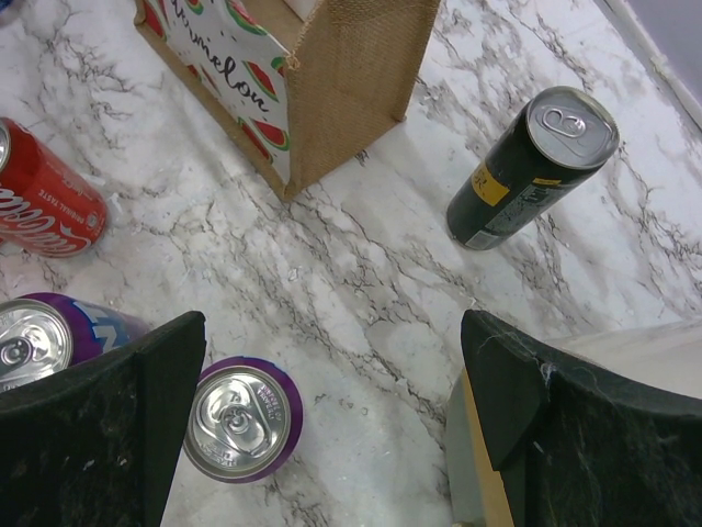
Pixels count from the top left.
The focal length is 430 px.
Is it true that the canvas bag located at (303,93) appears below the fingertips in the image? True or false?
False.
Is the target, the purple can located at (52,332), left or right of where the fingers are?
Left.
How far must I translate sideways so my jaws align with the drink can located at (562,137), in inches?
Probably 5.0 in to the right.
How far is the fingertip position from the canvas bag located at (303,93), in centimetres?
16.2 cm from the fingertips.
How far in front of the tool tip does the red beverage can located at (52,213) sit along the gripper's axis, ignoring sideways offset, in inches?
4.8 in more.
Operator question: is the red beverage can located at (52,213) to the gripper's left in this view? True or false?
True.
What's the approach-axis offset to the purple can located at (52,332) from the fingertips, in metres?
That'd be 0.033 m.
